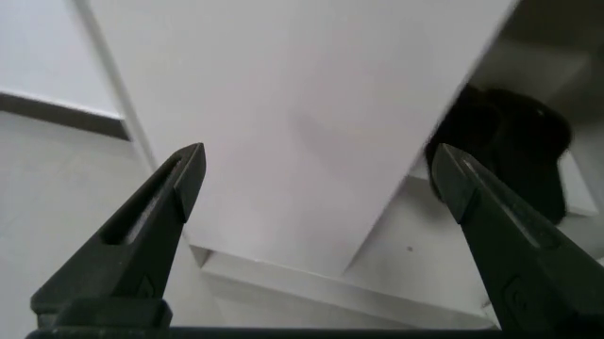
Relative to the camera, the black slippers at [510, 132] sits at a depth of 31.6 cm.
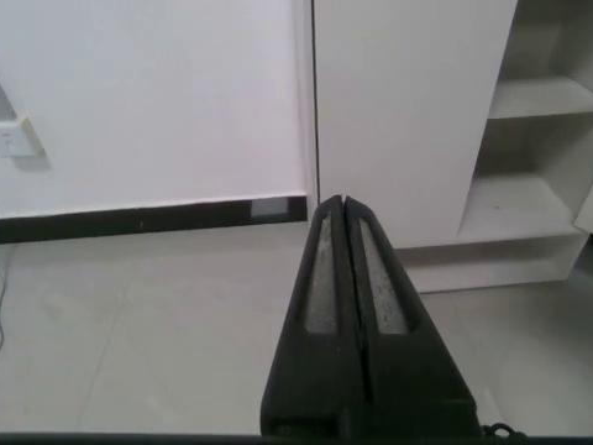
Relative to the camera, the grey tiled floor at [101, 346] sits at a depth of 63.0 cm.
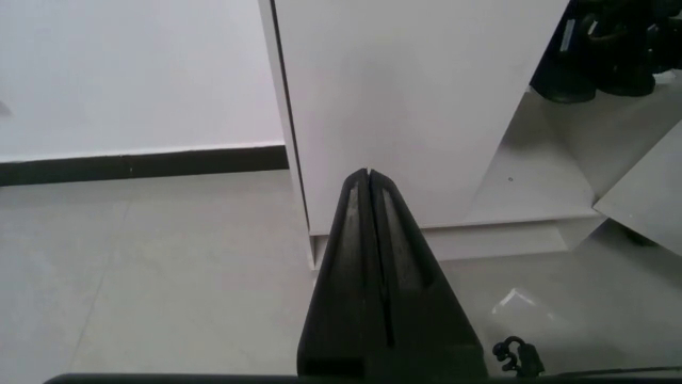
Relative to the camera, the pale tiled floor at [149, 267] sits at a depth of 55.4 cm.
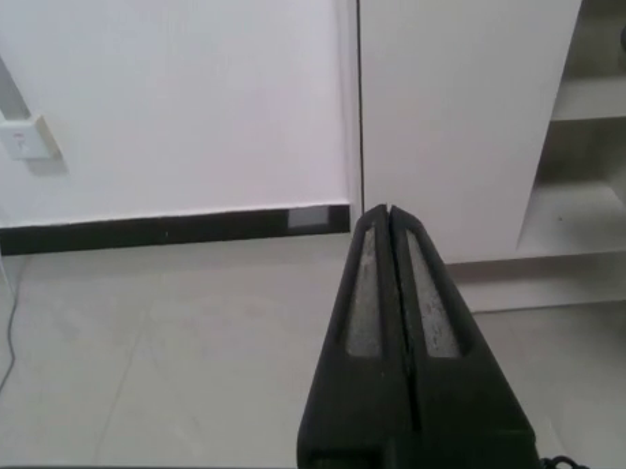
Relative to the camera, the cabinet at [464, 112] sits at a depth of 45.2 cm.
